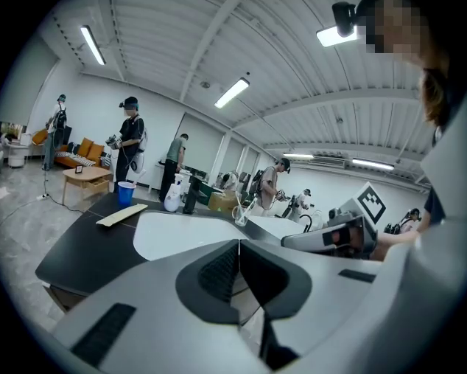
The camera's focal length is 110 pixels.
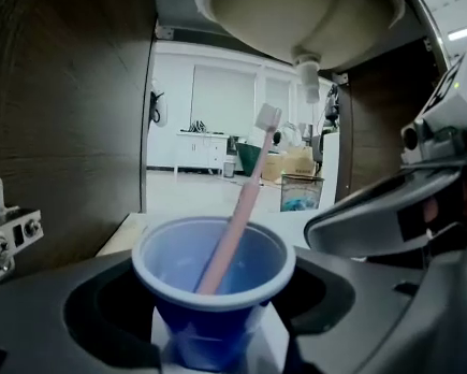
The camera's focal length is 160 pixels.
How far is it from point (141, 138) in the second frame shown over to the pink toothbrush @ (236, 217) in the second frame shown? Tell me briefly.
That's roughly 0.33 metres.

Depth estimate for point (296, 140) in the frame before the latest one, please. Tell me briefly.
About 3.32 metres from the camera.

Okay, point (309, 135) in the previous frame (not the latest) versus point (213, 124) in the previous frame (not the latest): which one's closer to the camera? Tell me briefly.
Going with point (309, 135) in the previous frame (not the latest).

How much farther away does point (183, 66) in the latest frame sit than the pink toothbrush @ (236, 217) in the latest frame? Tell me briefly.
About 2.92 metres.

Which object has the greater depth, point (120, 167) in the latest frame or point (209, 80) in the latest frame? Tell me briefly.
That's point (209, 80) in the latest frame.

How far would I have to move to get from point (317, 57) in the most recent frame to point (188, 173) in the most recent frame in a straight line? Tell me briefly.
Roughly 3.14 metres in a straight line.

